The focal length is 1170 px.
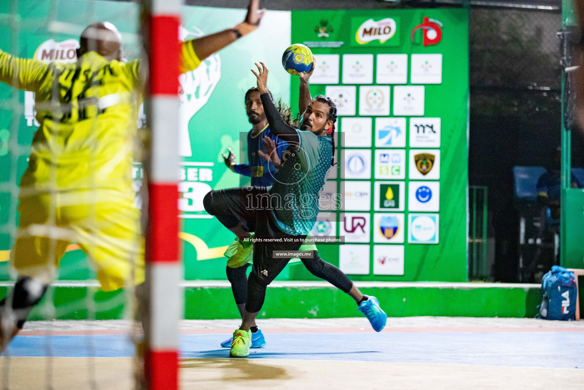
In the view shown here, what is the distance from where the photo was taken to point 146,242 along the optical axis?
3531 millimetres

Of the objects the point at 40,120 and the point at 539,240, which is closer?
the point at 40,120

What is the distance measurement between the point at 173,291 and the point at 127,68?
204 centimetres

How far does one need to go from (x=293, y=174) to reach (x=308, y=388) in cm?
224

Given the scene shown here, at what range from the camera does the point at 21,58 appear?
5422mm

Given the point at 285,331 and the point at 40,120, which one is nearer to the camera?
the point at 40,120

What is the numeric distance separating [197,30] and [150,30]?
35.0 ft

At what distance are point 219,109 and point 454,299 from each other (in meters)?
3.60

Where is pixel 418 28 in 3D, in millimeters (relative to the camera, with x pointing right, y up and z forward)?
(1569, 2059, 14570)

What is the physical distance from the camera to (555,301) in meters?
12.9

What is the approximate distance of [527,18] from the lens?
16.4 m

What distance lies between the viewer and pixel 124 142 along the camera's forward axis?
5.38 m

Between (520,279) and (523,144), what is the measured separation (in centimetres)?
190

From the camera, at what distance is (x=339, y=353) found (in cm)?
836

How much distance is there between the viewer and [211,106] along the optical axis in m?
14.1

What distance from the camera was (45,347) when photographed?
8539 mm

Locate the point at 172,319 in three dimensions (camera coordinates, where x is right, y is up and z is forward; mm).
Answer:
(-359, -372, 3518)

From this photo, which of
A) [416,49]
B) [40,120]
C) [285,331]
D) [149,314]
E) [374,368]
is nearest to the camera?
[149,314]

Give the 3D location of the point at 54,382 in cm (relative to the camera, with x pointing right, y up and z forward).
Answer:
(-119, -94, 587)

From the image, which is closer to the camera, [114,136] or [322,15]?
[114,136]

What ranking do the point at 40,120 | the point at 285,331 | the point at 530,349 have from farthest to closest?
the point at 285,331, the point at 530,349, the point at 40,120

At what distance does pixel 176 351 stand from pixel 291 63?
5490mm

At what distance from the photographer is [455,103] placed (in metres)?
14.6
